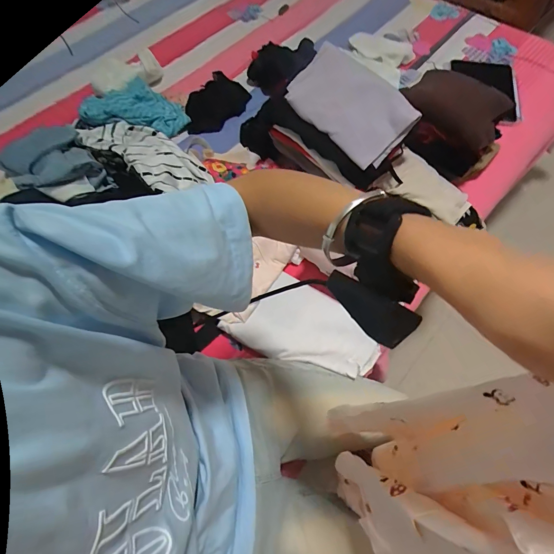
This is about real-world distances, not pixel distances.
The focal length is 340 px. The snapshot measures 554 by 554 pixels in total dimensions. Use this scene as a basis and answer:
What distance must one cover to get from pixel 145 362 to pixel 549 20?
8.900 ft

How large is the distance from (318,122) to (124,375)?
588 millimetres

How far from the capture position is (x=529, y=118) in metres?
0.978

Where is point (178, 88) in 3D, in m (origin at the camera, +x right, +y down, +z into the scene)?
(-0.256, -0.486, 0.876)

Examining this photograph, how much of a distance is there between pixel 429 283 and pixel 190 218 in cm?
16.8

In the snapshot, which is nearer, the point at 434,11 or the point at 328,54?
the point at 328,54

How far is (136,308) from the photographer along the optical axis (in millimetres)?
256

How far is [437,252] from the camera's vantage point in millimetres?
179

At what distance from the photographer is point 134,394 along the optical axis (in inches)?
11.65

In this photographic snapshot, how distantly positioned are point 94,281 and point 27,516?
0.125m

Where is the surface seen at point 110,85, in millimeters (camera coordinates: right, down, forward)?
(-423, -488, 861)

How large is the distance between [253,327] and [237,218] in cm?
40.9

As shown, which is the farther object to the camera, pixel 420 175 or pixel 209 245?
pixel 420 175

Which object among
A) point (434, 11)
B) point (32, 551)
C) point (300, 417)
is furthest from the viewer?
point (434, 11)

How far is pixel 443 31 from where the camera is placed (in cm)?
112.1

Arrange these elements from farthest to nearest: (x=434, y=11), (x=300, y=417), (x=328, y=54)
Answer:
(x=434, y=11) > (x=328, y=54) > (x=300, y=417)

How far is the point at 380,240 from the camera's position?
0.209 meters

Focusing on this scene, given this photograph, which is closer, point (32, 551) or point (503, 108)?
point (32, 551)

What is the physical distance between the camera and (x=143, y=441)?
10.63 inches

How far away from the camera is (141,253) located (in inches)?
8.70

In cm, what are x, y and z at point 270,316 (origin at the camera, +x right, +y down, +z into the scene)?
(-1.4, 8.1, 70.3)

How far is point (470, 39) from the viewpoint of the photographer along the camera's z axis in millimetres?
1076

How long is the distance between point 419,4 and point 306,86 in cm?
78.8
